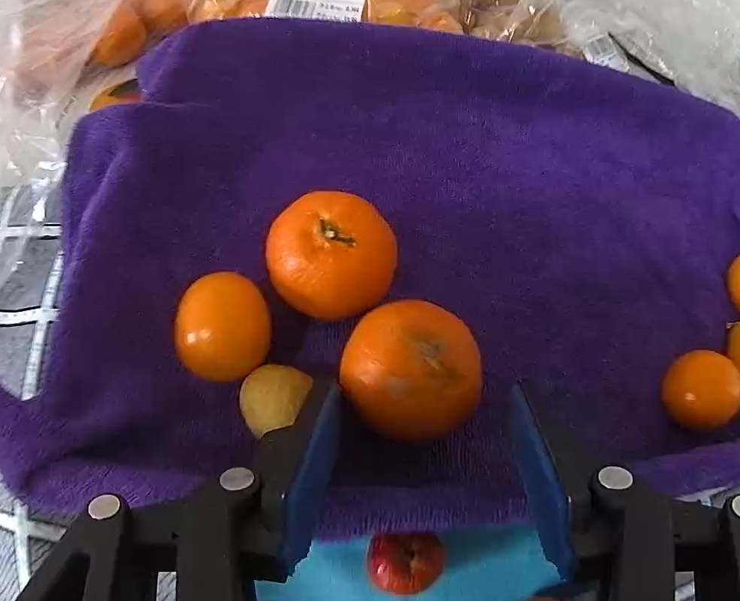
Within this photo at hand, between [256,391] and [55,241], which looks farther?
[55,241]

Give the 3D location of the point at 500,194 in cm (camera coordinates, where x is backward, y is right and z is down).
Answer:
(-19.5, 5.7, -4.7)

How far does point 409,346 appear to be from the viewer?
0.383 ft

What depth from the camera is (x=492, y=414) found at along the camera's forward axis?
14.9 cm

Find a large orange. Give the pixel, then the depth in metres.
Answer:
(411,369), 0.115 metres

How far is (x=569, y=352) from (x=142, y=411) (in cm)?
14.8

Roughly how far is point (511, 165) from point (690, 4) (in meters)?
0.23

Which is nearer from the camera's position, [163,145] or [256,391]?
[256,391]

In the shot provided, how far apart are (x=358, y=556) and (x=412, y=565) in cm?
2.3

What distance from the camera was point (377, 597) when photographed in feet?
0.40

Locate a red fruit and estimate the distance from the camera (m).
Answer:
(405, 561), 0.113 m

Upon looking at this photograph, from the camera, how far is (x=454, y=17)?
237 mm

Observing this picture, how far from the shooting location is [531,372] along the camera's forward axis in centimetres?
15.7

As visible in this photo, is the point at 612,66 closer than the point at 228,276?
No

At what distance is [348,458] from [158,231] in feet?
0.33

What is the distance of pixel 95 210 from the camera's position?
0.14 meters

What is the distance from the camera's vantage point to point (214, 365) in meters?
0.13

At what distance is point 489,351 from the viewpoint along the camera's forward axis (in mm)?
159

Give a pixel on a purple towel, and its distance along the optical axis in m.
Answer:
(508, 174), 0.201 m

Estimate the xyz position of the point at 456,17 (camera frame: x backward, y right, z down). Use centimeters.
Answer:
(-23.8, 4.8, -17.2)
